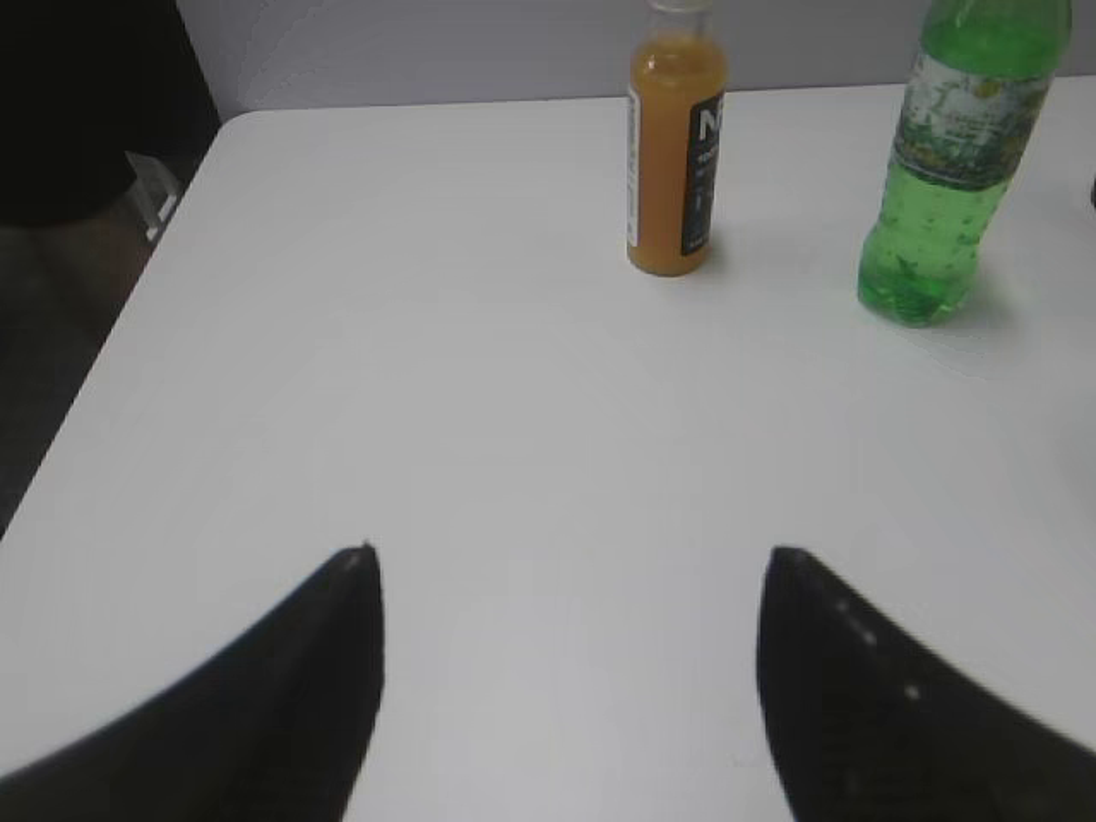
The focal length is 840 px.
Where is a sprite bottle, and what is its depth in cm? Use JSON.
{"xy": [990, 52], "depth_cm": 34.4}
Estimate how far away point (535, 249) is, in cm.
51.7
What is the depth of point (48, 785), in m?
0.06
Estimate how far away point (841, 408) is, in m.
0.43
